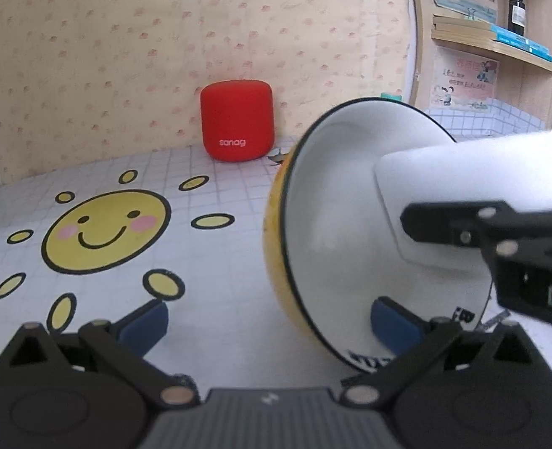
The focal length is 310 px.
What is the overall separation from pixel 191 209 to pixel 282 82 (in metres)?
0.200

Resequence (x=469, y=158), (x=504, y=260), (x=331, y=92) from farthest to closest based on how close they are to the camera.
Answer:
(x=331, y=92), (x=469, y=158), (x=504, y=260)

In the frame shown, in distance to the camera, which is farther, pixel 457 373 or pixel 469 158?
pixel 469 158

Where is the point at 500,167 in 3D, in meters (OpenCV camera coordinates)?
(0.082, -0.021, 0.091)

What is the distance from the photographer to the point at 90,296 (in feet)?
0.537

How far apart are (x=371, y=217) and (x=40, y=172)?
40.7 cm

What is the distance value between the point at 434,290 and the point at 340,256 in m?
0.050

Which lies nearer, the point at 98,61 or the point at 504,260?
the point at 504,260

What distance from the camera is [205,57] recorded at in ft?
1.002

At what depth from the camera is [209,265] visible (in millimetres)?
190

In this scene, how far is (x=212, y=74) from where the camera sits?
32.0 centimetres

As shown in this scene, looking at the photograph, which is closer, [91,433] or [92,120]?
[91,433]

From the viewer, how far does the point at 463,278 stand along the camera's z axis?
124 mm

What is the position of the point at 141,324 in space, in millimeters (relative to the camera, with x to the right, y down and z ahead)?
(-50, 38, 105)

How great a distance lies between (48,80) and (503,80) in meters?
0.630

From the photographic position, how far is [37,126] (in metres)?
0.289

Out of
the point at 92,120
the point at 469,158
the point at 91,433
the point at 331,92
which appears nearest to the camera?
the point at 91,433

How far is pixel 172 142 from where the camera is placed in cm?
35.7

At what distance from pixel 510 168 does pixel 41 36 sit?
16.59 inches

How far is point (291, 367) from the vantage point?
13.3cm

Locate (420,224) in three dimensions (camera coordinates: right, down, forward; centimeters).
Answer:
(6.2, 0.0, 12.5)

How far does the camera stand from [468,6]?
286 mm

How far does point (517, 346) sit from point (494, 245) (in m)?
0.032
